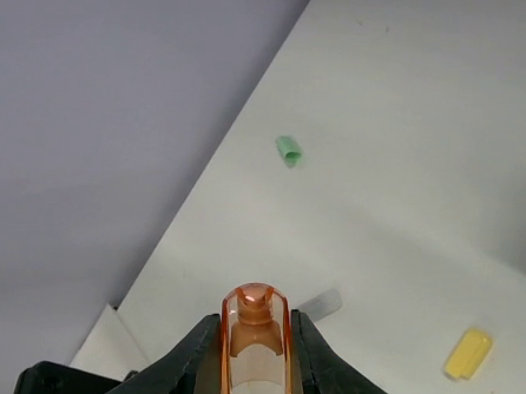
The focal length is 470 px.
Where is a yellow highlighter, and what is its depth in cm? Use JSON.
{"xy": [477, 342], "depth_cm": 38.8}
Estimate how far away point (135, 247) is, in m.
0.768
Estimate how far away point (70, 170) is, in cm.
65.1
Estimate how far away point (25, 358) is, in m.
0.751
